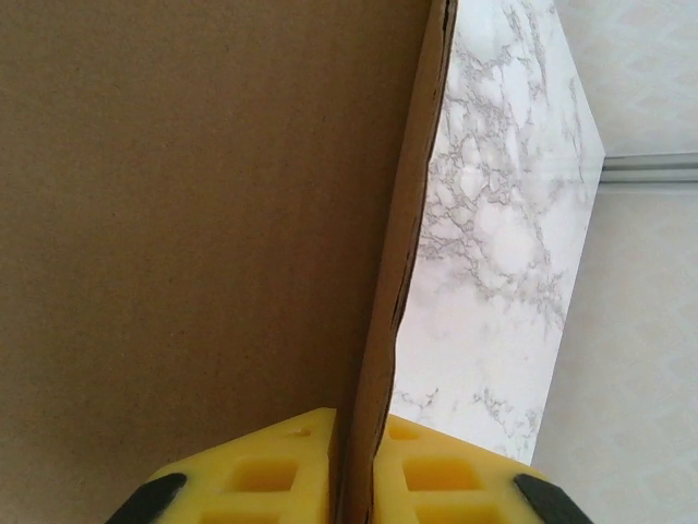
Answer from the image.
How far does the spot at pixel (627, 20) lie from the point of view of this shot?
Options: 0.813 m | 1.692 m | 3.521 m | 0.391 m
0.391 m
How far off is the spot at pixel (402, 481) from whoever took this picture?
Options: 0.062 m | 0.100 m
0.062 m
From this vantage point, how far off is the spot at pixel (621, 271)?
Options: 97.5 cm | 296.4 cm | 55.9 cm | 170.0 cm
55.9 cm
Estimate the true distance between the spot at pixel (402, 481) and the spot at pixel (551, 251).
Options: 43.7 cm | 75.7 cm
43.7 cm
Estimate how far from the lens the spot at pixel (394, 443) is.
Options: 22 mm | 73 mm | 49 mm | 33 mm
73 mm
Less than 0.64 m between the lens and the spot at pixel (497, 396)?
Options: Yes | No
Yes
